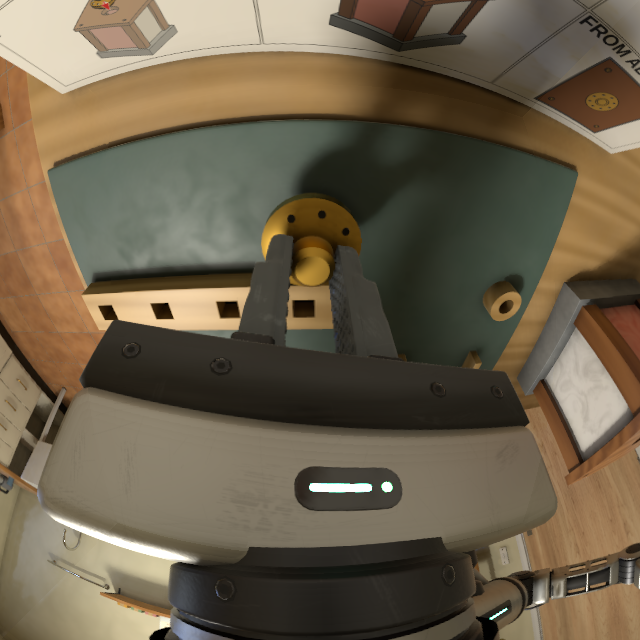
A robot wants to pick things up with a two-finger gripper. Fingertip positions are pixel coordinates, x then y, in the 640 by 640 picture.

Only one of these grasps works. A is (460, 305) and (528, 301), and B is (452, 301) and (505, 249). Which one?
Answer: A

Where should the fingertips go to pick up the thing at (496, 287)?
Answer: [[476, 315], [522, 278]]

